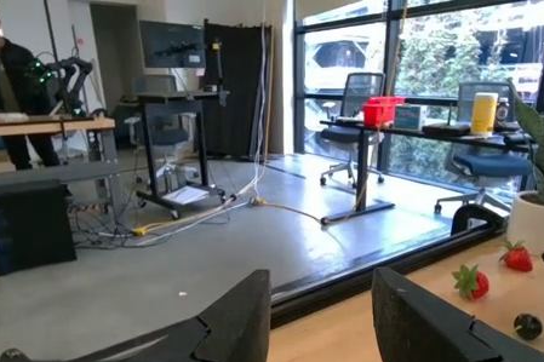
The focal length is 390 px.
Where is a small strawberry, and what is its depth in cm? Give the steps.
Position in the image: (471, 279)
Endpoints: (457, 282), (488, 282)
Size in pixels = 488 - 457 = 31 px
Physical size ≈ 3.6 cm
Depth = focal length · physical size / size in pixels = 390 · 3.6 / 31 = 45.3 cm
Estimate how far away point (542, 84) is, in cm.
298.3
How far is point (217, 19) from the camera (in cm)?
431.0
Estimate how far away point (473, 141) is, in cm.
188.1
